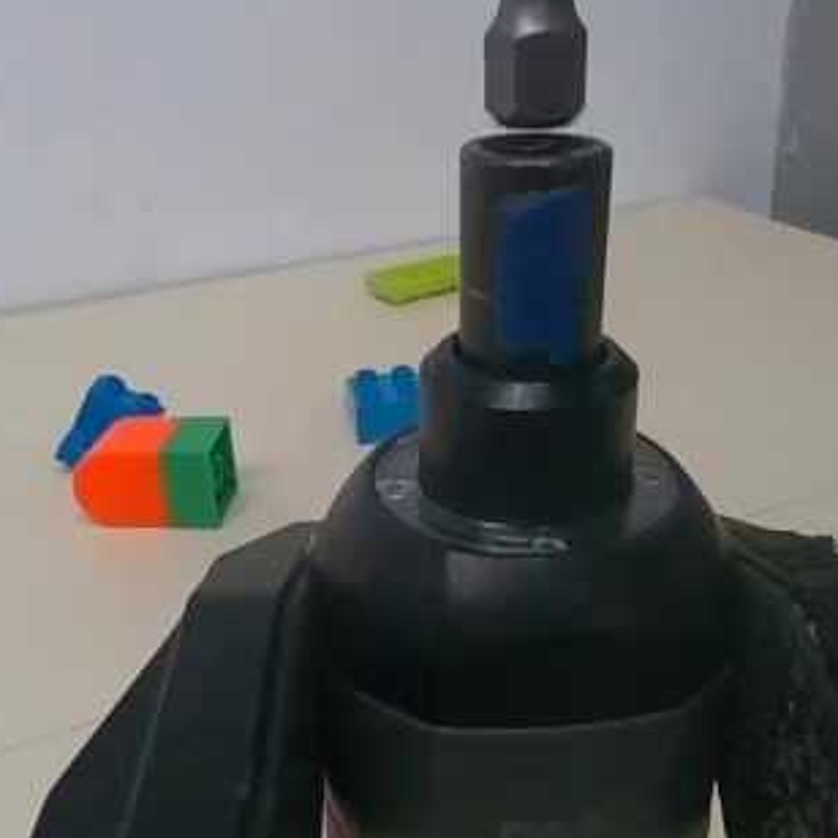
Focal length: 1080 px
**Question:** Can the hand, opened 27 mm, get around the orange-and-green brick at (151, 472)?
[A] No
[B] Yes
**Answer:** A

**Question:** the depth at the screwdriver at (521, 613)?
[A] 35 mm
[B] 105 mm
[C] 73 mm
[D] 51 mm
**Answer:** C

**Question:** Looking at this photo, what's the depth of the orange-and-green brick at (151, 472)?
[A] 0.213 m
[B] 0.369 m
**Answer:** B

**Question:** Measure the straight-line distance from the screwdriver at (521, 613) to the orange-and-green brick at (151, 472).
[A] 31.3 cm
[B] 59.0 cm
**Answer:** A

